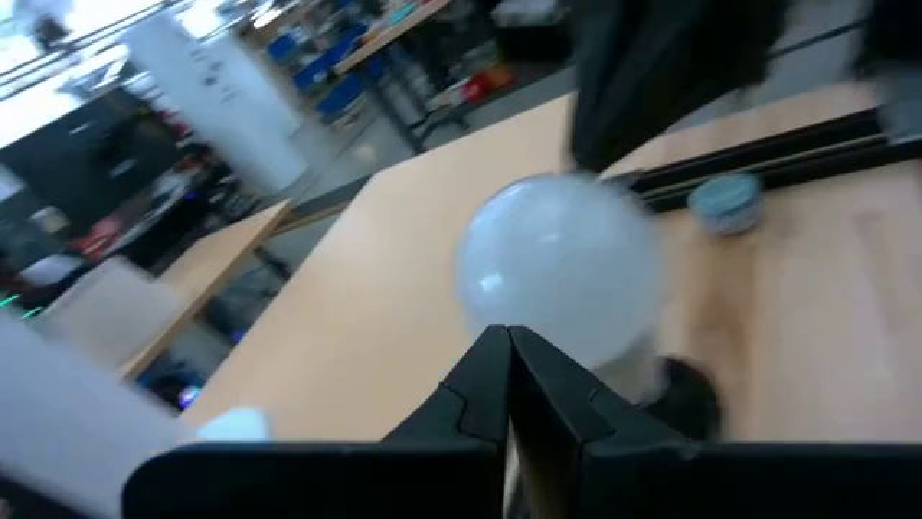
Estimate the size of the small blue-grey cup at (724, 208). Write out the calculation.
Real size ≈ 6.3 cm
Opposite edges: (724, 175), (724, 234)
Size in the image = 234 − 175 = 59 px
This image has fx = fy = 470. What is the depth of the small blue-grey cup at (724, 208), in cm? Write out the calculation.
Depth = focal length × real size / size in the image = 470 × 6.3 / 59 = 50.2 cm
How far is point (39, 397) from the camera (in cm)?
50.4
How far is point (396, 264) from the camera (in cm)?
84.8
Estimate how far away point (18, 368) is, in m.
0.497
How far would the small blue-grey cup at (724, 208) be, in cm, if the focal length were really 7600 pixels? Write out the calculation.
Depth = focal length × real size / size in the image = 7600 × 6.3 / 59 = 811.5 cm
